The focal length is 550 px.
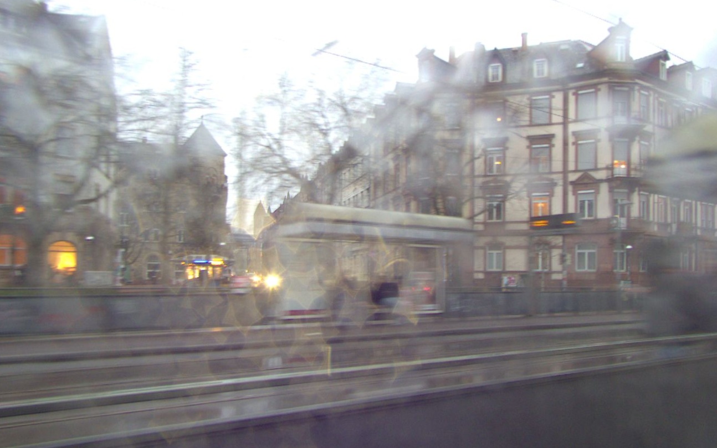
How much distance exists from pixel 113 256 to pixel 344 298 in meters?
43.7

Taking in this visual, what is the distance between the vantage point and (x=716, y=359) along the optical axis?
4.17 meters

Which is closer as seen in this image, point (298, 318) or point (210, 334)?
point (210, 334)

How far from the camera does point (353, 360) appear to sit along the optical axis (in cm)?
1300

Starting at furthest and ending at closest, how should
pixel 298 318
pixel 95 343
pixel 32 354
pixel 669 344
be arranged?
pixel 298 318, pixel 95 343, pixel 32 354, pixel 669 344

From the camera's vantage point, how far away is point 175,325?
11317 mm

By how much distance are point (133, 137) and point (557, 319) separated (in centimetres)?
1865

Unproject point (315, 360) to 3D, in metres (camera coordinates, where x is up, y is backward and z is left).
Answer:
(-3.24, -13.18, 1.07)

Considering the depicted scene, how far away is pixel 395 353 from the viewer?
13.8 meters

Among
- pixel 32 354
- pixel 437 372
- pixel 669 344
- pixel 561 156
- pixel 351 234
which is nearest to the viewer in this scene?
pixel 669 344

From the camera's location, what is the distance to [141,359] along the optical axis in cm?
847

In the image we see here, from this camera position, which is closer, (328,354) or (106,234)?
(328,354)

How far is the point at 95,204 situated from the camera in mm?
39834

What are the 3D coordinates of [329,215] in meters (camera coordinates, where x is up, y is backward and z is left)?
(0.17, -12.17, 0.65)

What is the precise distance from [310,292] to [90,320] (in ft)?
16.7

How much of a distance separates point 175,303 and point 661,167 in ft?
29.8

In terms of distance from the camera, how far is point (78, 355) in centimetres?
840

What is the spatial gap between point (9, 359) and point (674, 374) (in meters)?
8.46

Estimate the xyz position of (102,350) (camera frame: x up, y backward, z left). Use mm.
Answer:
(-2021, -8646, 4252)

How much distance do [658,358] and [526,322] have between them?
11.2 metres

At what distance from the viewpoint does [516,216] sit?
43.8 metres

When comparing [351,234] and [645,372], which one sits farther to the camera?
[351,234]

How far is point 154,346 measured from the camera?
9133 mm
